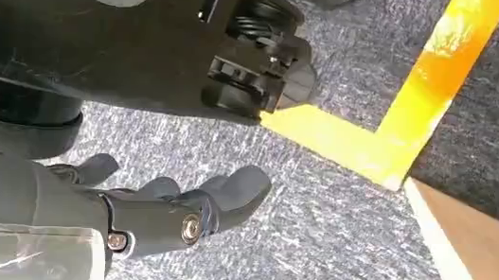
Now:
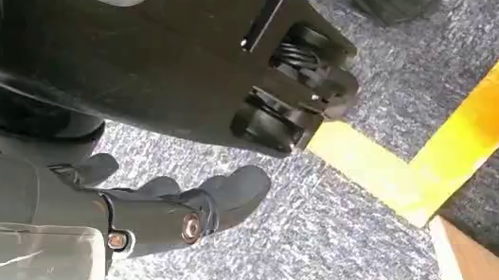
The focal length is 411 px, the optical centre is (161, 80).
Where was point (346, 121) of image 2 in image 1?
[312, 103]
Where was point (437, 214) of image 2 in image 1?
[409, 175]
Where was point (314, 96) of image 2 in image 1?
[273, 59]
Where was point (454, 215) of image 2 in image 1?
[423, 173]
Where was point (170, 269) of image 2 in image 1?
[168, 278]
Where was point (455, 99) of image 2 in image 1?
[406, 66]
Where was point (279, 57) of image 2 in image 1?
[237, 28]
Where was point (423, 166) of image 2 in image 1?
[388, 133]
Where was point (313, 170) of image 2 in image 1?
[290, 155]
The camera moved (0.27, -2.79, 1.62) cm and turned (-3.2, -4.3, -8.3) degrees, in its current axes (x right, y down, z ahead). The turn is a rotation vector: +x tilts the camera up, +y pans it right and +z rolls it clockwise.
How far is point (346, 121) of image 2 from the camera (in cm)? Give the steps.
Match in image 1: (312, 103)
Lens distortion: small
With the camera's turn undone = (312, 103) rotated by (3.2, 4.3, 8.3) degrees = (344, 105)
Disparity in y = 105 − 121 = -16 px
Pixels from centre = 105 − 80 = 25 px
Depth = (focal length × move down − pixels from centre × move ahead) / disparity = (411 × (-2.79) − 25 × 1.62) / (-16) = (-1146.69 − 40.5) / (-16) = -1187.19 / (-16) = 74.2 cm
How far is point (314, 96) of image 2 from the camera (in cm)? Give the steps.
Match in image 1: (273, 59)
Lens distortion: small
With the camera's turn undone = (273, 59) rotated by (3.2, 4.3, 8.3) degrees = (311, 54)
Disparity in y = 54 − 96 = -42 px
Pixels from centre = 54 − 80 = -26 px
Depth = (focal length × move down − pixels from centre × move ahead) / disparity = (411 × (-2.79) − (-26) × 1.62) / (-42) = (-1146.69 − (-42.12)) / (-42) = -1104.57 / (-42) = 26.3 cm
